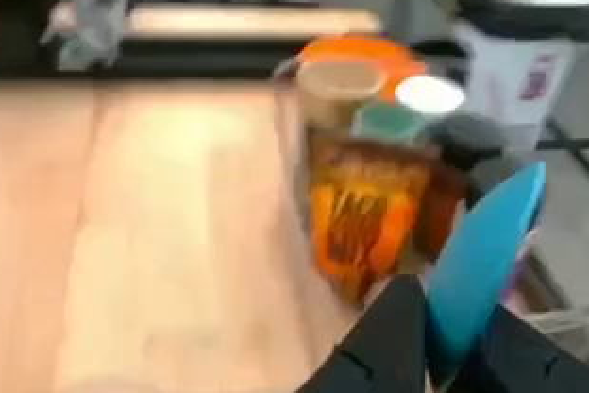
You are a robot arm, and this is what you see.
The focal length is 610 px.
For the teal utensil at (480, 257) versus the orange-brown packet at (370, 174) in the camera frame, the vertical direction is down.
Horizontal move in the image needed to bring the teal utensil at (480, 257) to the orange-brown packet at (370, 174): left.
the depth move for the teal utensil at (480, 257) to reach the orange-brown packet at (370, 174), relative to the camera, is farther
